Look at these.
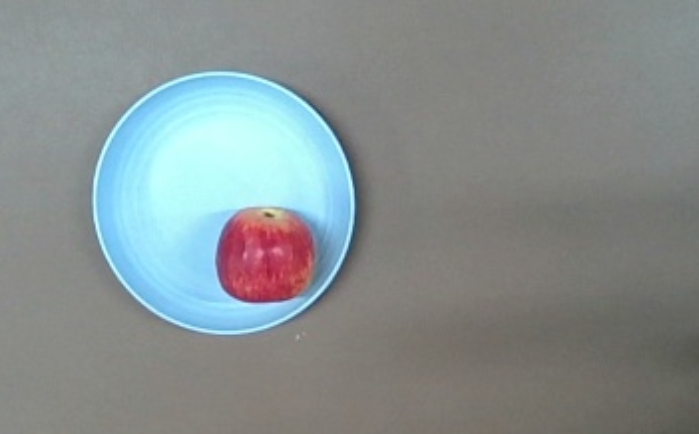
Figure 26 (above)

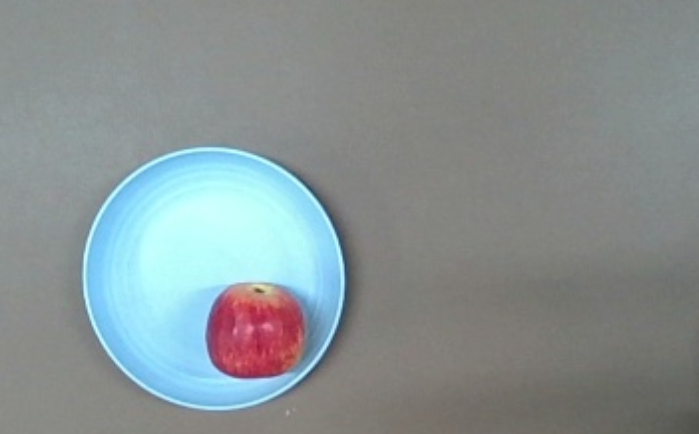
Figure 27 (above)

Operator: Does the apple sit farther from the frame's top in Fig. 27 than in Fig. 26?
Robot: Yes
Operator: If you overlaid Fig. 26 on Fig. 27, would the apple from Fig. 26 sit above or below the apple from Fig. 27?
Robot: Above
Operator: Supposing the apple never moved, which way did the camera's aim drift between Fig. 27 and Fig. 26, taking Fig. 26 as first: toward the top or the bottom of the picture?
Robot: The top
